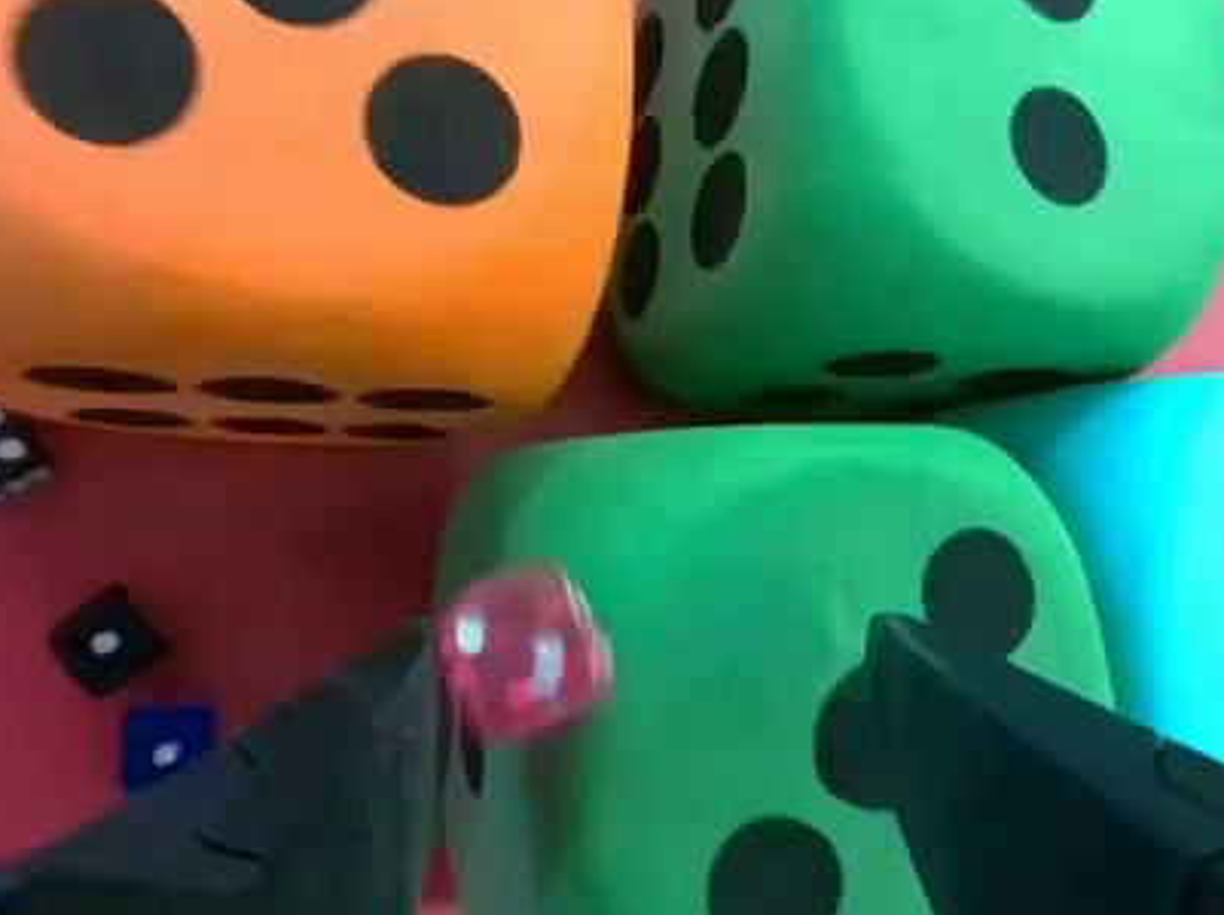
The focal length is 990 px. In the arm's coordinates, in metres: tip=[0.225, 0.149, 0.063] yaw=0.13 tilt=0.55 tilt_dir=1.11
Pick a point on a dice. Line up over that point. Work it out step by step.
Dice: pixel (813, 687)
Where the gripper would land: (667, 650)
Error right in the picture ≈ 0.016 m
Error up in the picture ≈ -0.005 m
Picture right, in the arm's axes = (cos(yaw), sin(yaw)) = (cos(0.13), sin(0.13)) = (0.992, 0.130)
Picture up, in the arm's axes = (-sin(yaw), cos(yaw)) = (-0.130, 0.992)
Move = error right × picture right + error up × picture up = 0.016 × (0.992, 0.130) + (-0.005) × (-0.130, 0.992) = (0.017, -0.003) m
Goal = tip + move = (0.225, 0.149) + (0.017, -0.003) = (0.242, 0.146) m
Distance to move = √(0.017² + (-0.003)²) = 0.017 m
Lined up before moving (within 0.02 m)? 0.017 < 0.02, so yes
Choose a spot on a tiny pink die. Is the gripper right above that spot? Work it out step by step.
Tiny pink die: pixel (514, 654)
Where the gripper would land: (667, 650)
Error right in the picture ≈ -0.018 m
Error up in the picture ≈ 0.000 m
Picture right, in the arm's axes = (cos(yaw), sin(yaw)) = (cos(0.13), sin(0.13)) = (0.992, 0.130)
Picture up, in the arm's axes = (-sin(yaw), cos(yaw)) = (-0.130, 0.992)
Move = error right × picture right + error up × picture up = -0.018 × (0.992, 0.130) + 0.000 × (-0.130, 0.992) = (-0.018, -0.002) m
Goal = tip + move = (0.225, 0.149) + (-0.018, -0.002) = (0.207, 0.147) m
Distance to move = √((-0.018)² + (-0.002)²) = 0.018 m
Lined up (within 0.02 m)? 0.018 < 0.02, so yes
